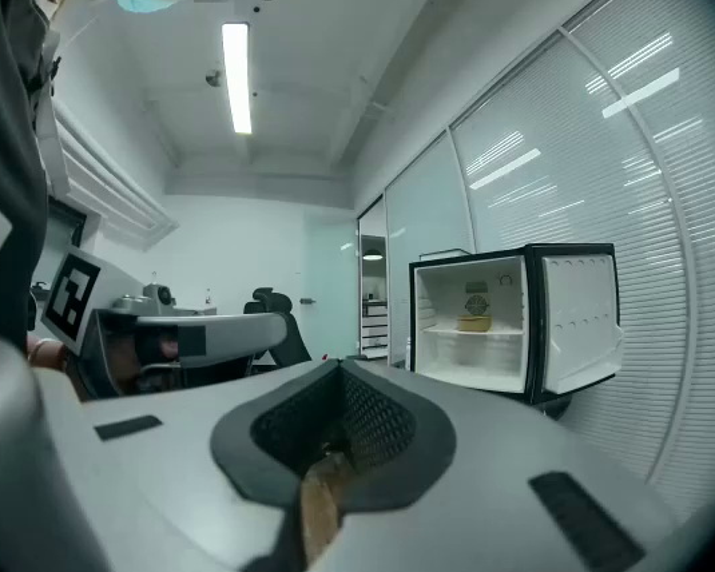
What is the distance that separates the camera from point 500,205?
39.80 inches

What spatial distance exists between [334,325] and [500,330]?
2.352 metres

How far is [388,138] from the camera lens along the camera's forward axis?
1.995 metres

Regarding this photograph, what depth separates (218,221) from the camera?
2.274 m

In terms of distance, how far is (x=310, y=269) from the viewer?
2.729 metres

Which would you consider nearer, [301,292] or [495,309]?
[495,309]

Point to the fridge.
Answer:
[582,318]

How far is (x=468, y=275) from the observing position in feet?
2.663

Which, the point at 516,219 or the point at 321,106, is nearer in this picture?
the point at 516,219

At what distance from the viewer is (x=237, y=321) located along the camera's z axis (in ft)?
0.367

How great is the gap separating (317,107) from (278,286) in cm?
234.1

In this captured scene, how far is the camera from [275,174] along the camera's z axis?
8.518ft

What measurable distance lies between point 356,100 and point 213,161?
7.292 ft

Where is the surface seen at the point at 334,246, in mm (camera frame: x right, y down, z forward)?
(-330, -574, 2878)

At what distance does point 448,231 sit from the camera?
4.656ft

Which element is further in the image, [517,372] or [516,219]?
[516,219]

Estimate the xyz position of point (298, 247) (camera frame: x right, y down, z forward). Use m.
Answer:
(-0.814, -0.524, 2.680)

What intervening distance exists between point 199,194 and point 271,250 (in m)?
1.353
